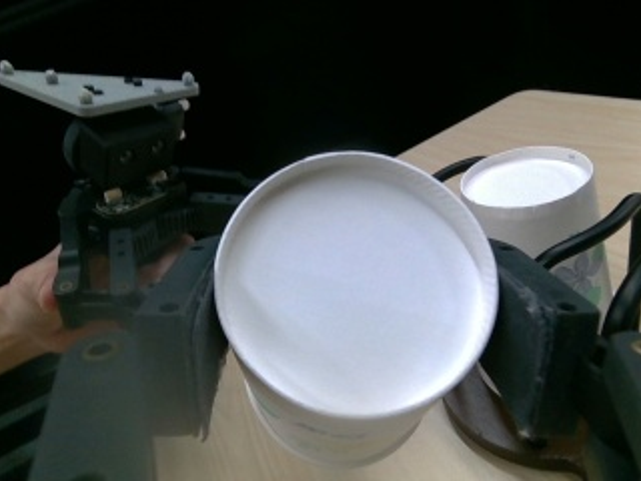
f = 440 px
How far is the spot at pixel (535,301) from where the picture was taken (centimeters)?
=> 7.8 cm.
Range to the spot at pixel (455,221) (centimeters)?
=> 9.1 cm.
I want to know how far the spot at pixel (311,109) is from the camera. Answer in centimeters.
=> 104.6 cm.
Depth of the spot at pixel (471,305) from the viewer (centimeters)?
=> 8.5 cm.
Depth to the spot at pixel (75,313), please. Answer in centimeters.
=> 17.1 cm.
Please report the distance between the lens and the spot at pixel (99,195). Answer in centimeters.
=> 21.4 cm.
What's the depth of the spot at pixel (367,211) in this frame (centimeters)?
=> 9.2 cm.
